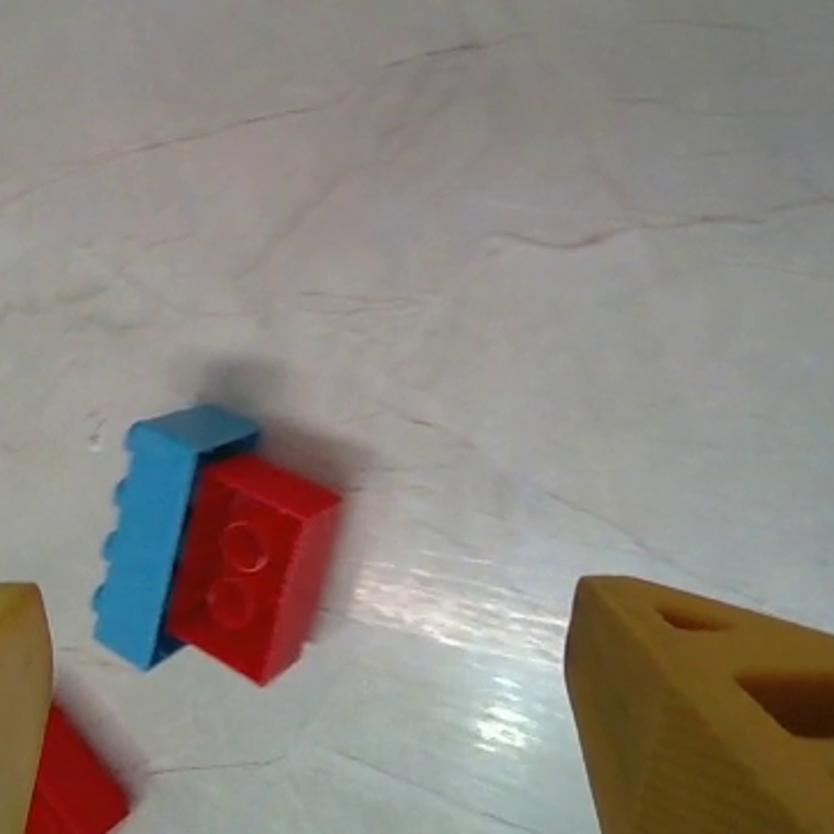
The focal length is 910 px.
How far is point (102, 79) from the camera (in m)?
0.272
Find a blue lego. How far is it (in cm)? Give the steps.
Pixel: (171, 445)
Edges: (113, 648), (204, 407)
Size in the image = sqrt((204 - 113)^2 + (648 - 407)^2) = 258 px
True size: about 6.8 cm
Depth = focal length * true size / size in the image = 910 * 6.8 / 258 = 24.0 cm
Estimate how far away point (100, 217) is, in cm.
27.5
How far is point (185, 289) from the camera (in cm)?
26.0
